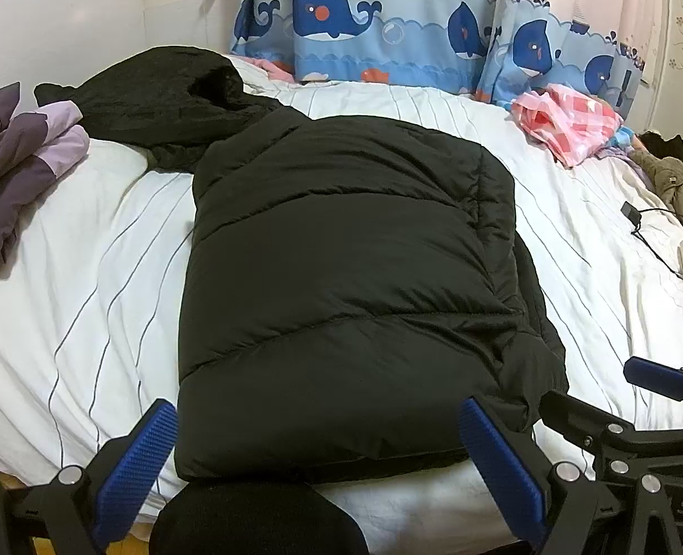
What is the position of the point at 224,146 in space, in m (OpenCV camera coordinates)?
(-0.126, -0.147, 0.348)

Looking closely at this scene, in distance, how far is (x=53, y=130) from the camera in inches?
12.80

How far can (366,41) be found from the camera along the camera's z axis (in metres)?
0.950

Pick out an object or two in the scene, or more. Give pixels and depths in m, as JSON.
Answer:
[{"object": "black puffer jacket", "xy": [344, 290], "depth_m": 0.180}]

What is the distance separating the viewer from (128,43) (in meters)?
0.925

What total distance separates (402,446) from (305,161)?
215mm

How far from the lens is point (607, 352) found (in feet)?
0.995

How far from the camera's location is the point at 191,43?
3.320 ft

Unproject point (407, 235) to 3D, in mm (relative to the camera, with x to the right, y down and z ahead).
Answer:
(40, -26, 208)

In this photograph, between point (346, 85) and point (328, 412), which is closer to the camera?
point (328, 412)

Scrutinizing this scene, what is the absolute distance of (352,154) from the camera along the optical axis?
0.266 metres

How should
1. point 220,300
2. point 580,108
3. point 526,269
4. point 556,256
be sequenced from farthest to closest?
point 580,108, point 556,256, point 526,269, point 220,300

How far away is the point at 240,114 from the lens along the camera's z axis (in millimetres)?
586

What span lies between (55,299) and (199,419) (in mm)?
256

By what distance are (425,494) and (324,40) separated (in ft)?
3.913

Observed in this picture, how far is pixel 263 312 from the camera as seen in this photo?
18.3 cm

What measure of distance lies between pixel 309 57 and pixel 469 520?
1.206 metres

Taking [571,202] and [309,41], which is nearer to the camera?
[571,202]
